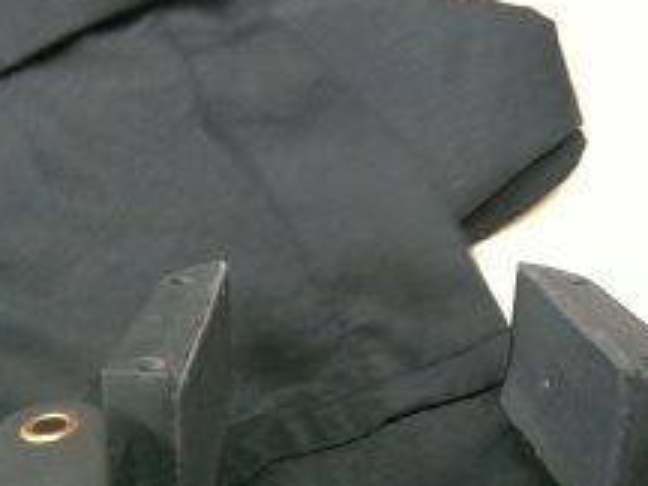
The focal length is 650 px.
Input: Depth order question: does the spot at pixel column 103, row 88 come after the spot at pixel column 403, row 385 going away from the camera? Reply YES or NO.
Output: YES.
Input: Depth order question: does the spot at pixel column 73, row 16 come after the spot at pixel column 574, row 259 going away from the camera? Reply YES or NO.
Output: YES.
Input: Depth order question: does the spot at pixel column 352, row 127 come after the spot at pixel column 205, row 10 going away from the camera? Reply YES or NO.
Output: NO.
